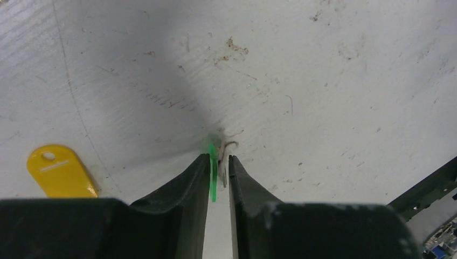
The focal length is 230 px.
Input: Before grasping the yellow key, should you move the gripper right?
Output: No.
